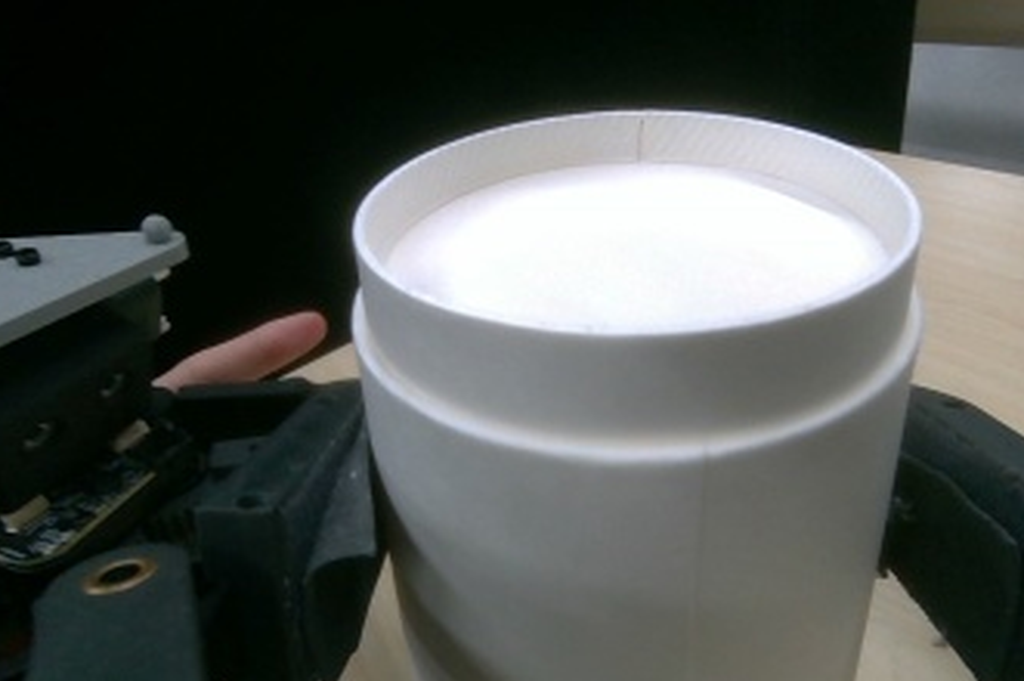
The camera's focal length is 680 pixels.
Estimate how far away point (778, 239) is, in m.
0.075
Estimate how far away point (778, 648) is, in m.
0.070
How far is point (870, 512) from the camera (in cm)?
7.0
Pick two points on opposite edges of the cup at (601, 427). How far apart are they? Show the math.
Actual span ≈ 5.3 cm
Opposite edges: (372, 427), (901, 427)
Span in the image = 901 - 372 = 529 px
